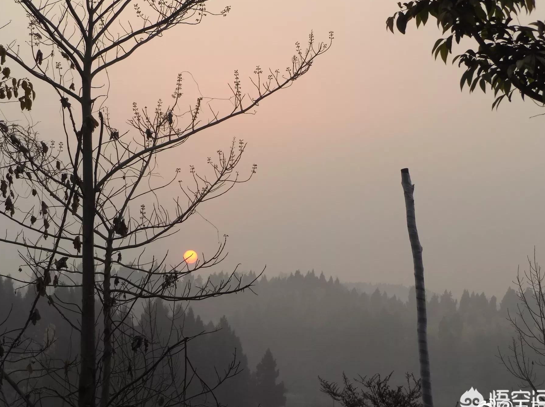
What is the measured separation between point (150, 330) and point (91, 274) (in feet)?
9.73

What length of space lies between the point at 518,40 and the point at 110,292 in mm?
3061

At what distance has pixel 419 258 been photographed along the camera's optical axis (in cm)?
588

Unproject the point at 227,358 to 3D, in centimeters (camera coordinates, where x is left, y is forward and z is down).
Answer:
(456, 4978, 1578)

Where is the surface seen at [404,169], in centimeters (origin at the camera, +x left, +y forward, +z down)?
(-169, 615, -43)

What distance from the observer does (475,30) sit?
9.19 ft

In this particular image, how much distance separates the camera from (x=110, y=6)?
3582 millimetres

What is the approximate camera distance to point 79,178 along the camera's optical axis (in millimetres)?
3169

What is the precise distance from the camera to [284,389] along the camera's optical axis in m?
60.9

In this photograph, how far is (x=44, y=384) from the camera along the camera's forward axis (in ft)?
104

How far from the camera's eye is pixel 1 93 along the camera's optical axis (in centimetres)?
328

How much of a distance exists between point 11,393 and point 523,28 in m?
40.2

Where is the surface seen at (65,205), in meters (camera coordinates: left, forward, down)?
(1.29, 3.03, 0.01)

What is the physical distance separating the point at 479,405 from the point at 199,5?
12.3 meters

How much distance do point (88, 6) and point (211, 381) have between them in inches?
2013

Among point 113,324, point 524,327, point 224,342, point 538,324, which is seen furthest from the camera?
point 524,327

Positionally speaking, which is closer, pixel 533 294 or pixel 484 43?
pixel 484 43

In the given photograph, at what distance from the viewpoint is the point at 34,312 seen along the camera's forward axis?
292 centimetres

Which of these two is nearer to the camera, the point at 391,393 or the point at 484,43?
the point at 484,43

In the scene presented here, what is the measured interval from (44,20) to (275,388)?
58.3 m

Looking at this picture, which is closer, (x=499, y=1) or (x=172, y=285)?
(x=499, y=1)

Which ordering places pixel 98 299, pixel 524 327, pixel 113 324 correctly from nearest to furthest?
pixel 113 324, pixel 98 299, pixel 524 327

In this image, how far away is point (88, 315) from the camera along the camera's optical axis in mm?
3035
